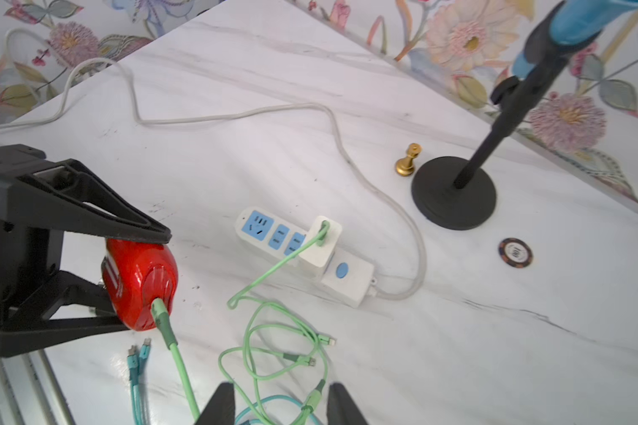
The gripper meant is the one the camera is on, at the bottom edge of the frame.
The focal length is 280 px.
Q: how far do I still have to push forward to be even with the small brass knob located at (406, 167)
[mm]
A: Estimated 367mm.
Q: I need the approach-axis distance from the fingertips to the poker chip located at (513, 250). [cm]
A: Approx. 27.3cm.
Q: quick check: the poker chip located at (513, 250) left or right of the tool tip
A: Confirmed: right.
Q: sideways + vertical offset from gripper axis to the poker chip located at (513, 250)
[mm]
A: You'd move 308mm to the right and 89mm down.
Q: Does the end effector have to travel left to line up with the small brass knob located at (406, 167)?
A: no
